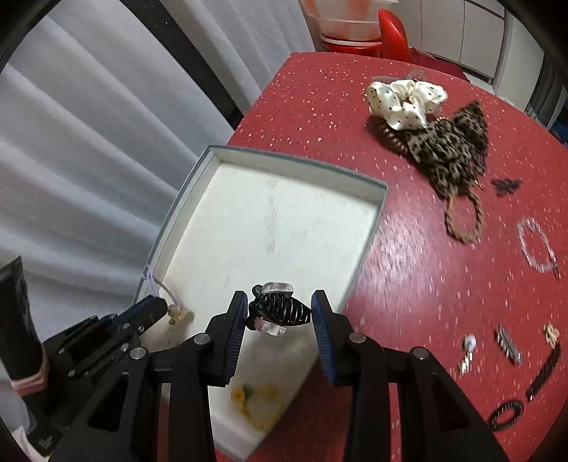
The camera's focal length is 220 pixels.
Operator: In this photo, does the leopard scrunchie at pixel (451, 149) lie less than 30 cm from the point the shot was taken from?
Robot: yes
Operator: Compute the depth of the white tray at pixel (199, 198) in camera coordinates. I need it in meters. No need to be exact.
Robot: 0.25 m
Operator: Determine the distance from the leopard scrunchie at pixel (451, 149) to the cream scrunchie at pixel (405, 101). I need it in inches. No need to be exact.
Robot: 3 in
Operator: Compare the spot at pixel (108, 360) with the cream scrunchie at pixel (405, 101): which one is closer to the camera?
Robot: the spot at pixel (108, 360)
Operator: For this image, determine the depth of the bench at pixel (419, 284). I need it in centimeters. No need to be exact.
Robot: 16 cm
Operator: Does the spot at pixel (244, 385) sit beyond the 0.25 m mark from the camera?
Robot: no
